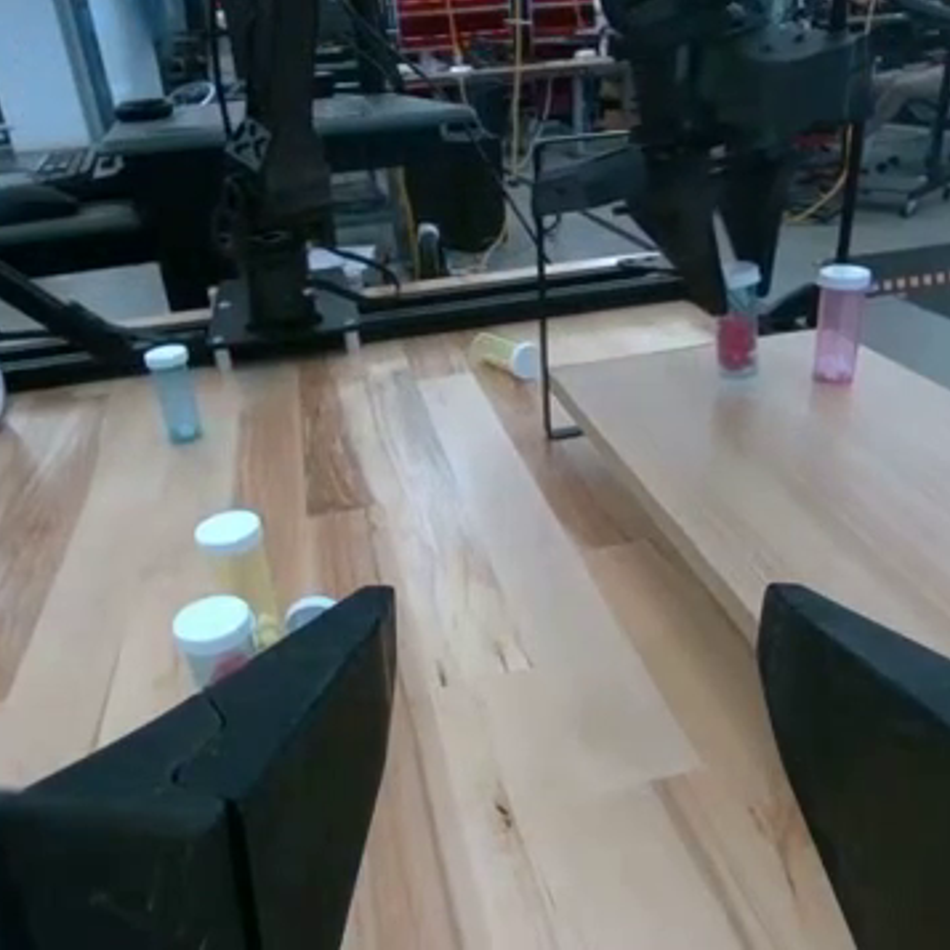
Which way, right or left, is the wrong direction to pan the camera to centre the white cap seen at (230,536)? Format: JSON Answer: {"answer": "right"}
Answer false or true: the pink bottle seen at (844,280) is to the left of the white cap seen at (230,536). Format: JSON Answer: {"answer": "false"}
If you push the pink bottle seen at (844,280) sideways from its right side, as seen from the camera, does it move toward the gripper or away from the gripper? Format: JSON Answer: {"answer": "toward the gripper"}
Would the pink bottle seen at (844,280) have a bigger row number than the white cap seen at (230,536) in an image array where row 0 is the top? Format: JSON Answer: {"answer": "no"}
